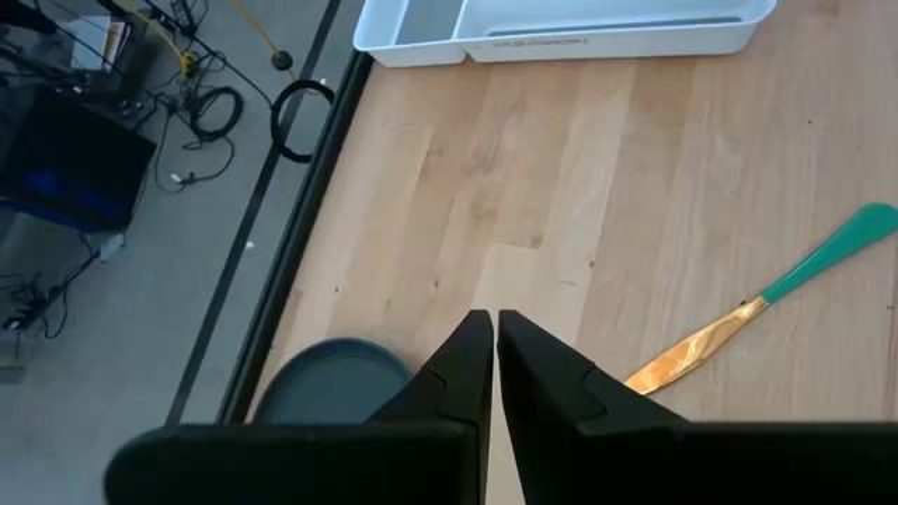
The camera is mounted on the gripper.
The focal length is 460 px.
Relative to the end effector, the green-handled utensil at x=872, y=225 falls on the right.
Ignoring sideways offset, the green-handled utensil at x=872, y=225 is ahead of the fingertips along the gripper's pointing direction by 7.7 inches.
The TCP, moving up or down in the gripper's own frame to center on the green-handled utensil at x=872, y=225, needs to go 1.1 inches down.
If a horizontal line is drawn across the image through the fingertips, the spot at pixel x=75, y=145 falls above it.
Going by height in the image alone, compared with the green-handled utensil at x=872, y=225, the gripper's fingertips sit lower.
